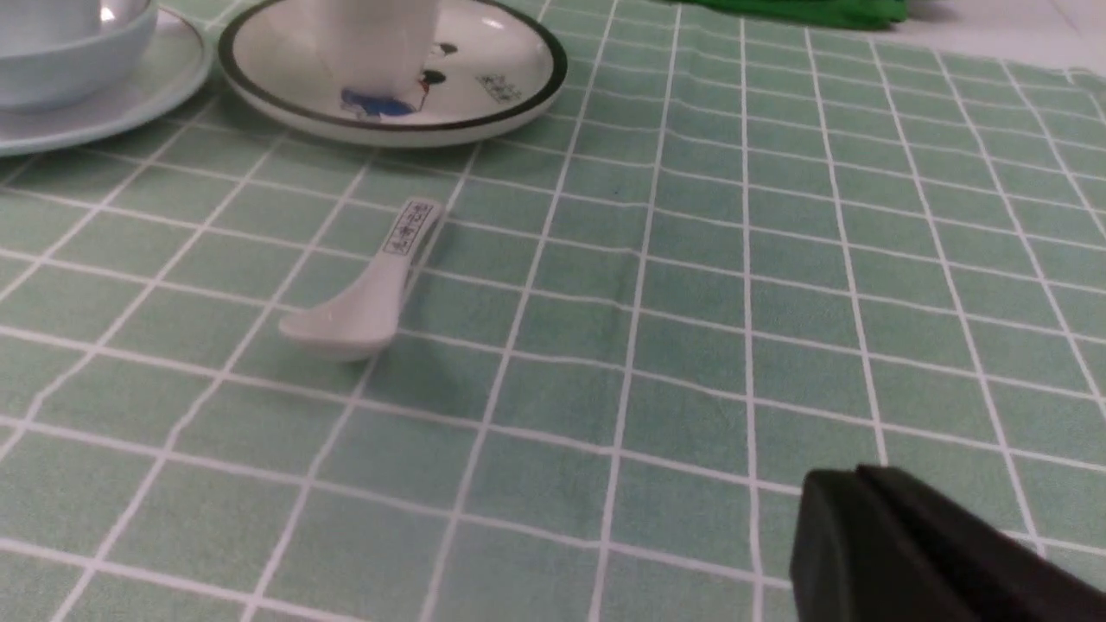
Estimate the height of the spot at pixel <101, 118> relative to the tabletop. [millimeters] It's 16 mm up.
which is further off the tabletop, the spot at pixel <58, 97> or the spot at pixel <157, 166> The spot at pixel <58, 97> is higher.
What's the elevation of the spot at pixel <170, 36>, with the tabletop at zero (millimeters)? Its height is 15 mm.
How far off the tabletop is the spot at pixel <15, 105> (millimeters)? Its height is 24 mm.
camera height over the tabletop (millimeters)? The camera is at 221 mm.
